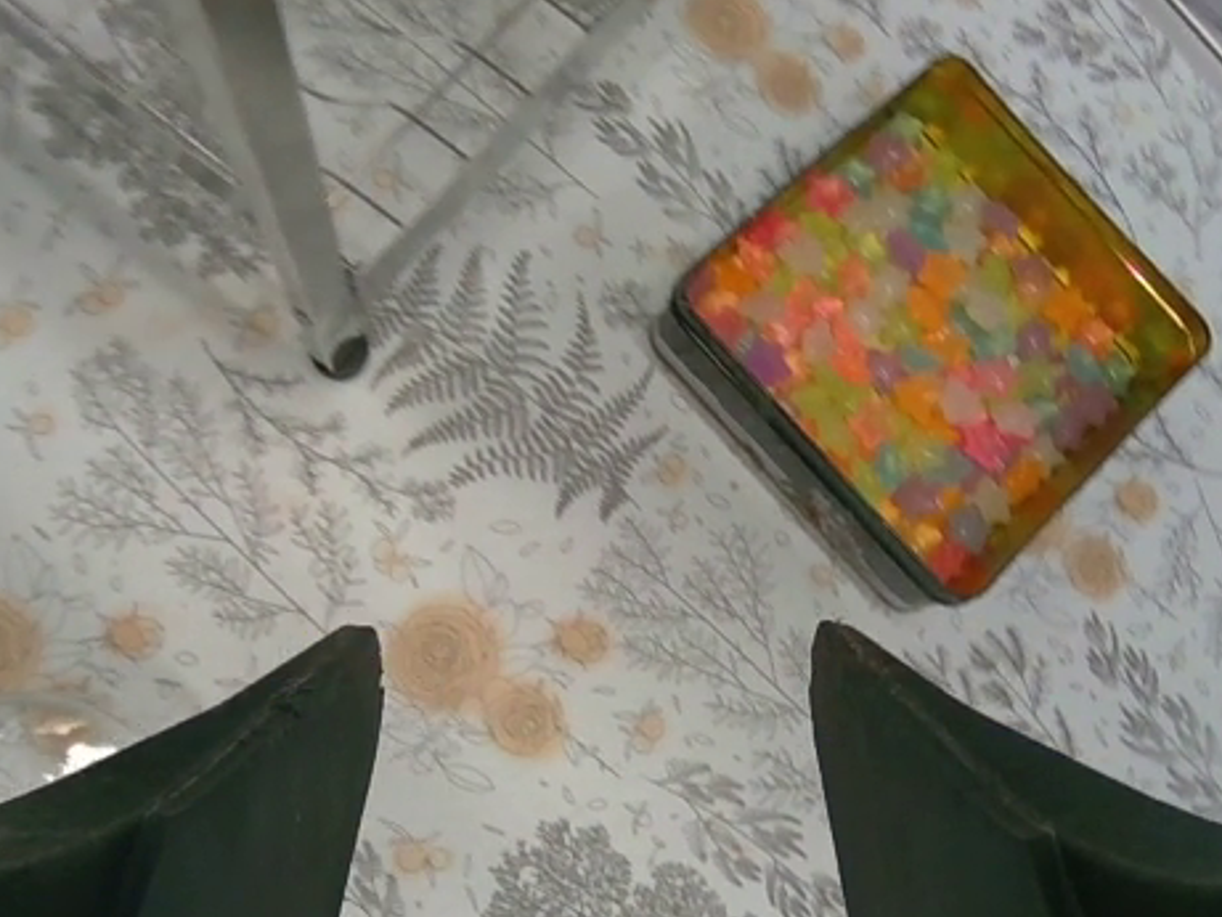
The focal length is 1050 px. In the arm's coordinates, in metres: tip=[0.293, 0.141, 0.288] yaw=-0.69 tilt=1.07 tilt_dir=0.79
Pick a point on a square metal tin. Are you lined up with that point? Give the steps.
Square metal tin: at (687, 343)
Spot straight below the gripper: (490, 694)
Gap right in the picture ≈ 0.072 m
Gap up in the picture ≈ 0.136 m
Picture right, in the arm's axes = (cos(yaw), sin(yaw)) = (cos(-0.69), sin(-0.69)) = (0.771, -0.637)
Picture up, in the arm's axes = (-sin(yaw), cos(yaw)) = (0.637, 0.771)
Move = gap right · picture right + gap up · picture up = 0.072 · (0.771, -0.637) + 0.136 · (0.637, 0.771) = (0.142, 0.059) m
Goal = tip + move = (0.293, 0.141) + (0.142, 0.059) = (0.435, 0.200) m
Length of the move = √(0.142² + 0.059²) = 0.154 m
Lined up (within 0.02 m)? 0.154 ≥ 0.02, so no
